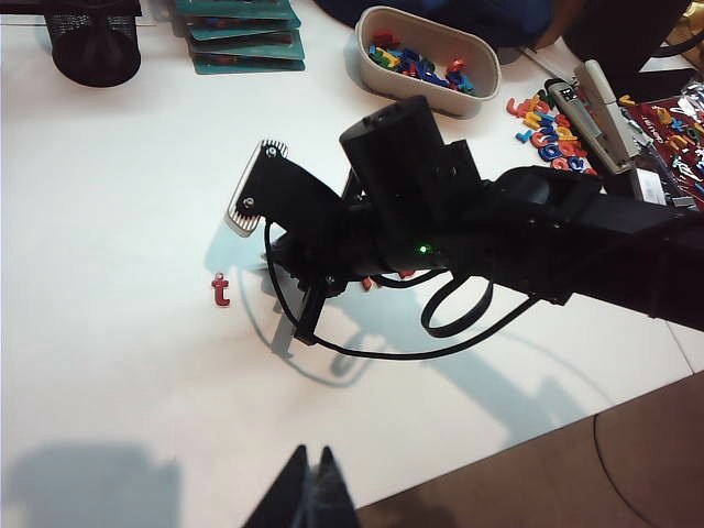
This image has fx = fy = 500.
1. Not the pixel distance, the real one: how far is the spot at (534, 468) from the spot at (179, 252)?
111.7 centimeters.
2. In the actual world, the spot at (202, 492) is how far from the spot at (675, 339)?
55.1 centimeters.
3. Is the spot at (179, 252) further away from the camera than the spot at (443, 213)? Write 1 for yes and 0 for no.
1
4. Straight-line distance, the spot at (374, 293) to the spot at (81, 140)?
32.3 centimeters.
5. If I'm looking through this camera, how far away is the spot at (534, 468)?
125.5 centimeters.
